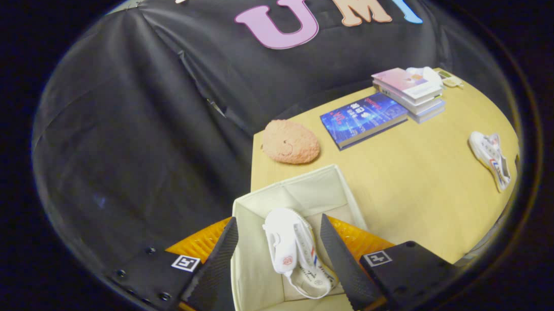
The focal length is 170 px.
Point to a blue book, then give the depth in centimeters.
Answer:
(362, 119), 45.1 centimeters

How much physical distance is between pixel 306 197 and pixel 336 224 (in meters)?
0.172

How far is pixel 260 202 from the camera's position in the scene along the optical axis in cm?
29.0

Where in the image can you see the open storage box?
(251, 252)

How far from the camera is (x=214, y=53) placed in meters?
0.540

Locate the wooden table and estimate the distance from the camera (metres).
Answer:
(418,181), 0.275 metres

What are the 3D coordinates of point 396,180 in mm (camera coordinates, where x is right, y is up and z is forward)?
(274, -66, 311)

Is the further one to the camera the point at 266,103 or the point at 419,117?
the point at 266,103

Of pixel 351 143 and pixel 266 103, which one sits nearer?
pixel 351 143

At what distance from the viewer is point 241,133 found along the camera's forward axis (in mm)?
797

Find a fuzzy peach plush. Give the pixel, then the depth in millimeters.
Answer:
(290, 142), 443 millimeters

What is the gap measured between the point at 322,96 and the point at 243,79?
0.381 metres

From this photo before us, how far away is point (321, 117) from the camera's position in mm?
543

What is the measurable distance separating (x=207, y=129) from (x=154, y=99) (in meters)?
0.269

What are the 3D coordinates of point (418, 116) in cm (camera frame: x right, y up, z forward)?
(42.8, 13.7, 35.7)

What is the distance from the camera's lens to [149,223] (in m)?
0.374

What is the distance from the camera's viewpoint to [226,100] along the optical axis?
0.702 meters

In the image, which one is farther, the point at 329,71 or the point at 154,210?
the point at 329,71

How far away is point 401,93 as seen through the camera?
0.379m

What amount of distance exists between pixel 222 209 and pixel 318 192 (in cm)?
49.4

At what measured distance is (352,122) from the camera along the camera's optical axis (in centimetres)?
46.2
